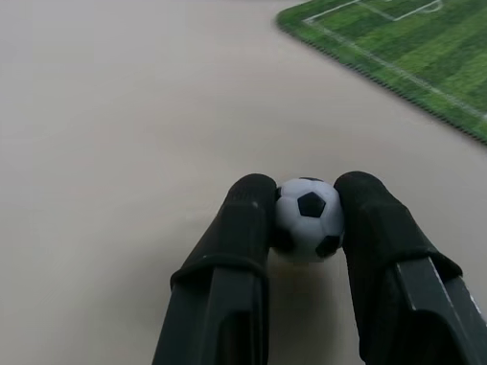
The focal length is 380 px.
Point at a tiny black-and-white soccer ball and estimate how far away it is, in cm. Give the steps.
Position in the image: (309, 209)
Endpoints: (305, 261), (313, 179)
Size in pixels = sqrt((313 - 305)^2 + (261 - 179)^2) = 82 px
True size ≈ 2.0 cm
Distance from the camera = focal length * true size / size in pixels = 380 * 2.0 / 82 = 9.3 cm
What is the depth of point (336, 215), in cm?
8.8
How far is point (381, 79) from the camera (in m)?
0.178
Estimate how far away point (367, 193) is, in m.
0.084
